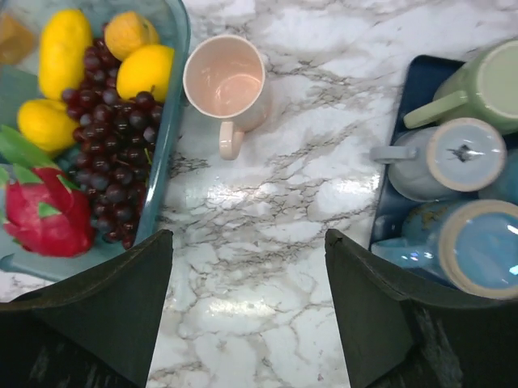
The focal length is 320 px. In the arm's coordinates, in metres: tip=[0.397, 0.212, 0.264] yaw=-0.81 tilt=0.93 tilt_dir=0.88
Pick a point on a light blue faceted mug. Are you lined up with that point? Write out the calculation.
Light blue faceted mug: pixel (463, 242)
Where the gripper would land if lowered straight down: (288, 221)
Error right in the picture ≈ 0.155 m
Error up in the picture ≈ -0.015 m
Picture right, in the arm's axes = (cos(yaw), sin(yaw)) = (cos(-0.81), sin(-0.81)) = (0.689, -0.724)
Picture up, in the arm's axes = (-sin(yaw), cos(yaw)) = (0.724, 0.689)
Move = error right × picture right + error up × picture up = 0.155 × (0.689, -0.724) + (-0.015) × (0.724, 0.689) = (0.096, -0.123) m
Goal = tip + move = (0.397, 0.212) + (0.096, -0.123) = (0.493, 0.089) m
Length of the move = √(0.096² + (-0.123)²) = 0.156 m
Lined up (within 0.02 m)? 0.156 ≥ 0.02, so no
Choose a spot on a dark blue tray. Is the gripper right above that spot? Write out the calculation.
Dark blue tray: pixel (429, 72)
Where the gripper would land if lowered straight down: (288, 221)
Error right in the picture ≈ 0.172 m
Error up in the picture ≈ 0.178 m
Picture right, in the arm's axes = (cos(yaw), sin(yaw)) = (cos(-0.81), sin(-0.81)) = (0.689, -0.724)
Picture up, in the arm's axes = (-sin(yaw), cos(yaw)) = (0.724, 0.689)
Move = error right × picture right + error up × picture up = 0.172 × (0.689, -0.724) + 0.178 × (0.724, 0.689) = (0.247, -0.002) m
Goal = tip + move = (0.397, 0.212) + (0.247, -0.002) = (0.644, 0.210) m
Length of the move = √(0.247² + (-0.002)²) = 0.247 m
Lined up (within 0.02 m)? 0.247 ≥ 0.02, so no
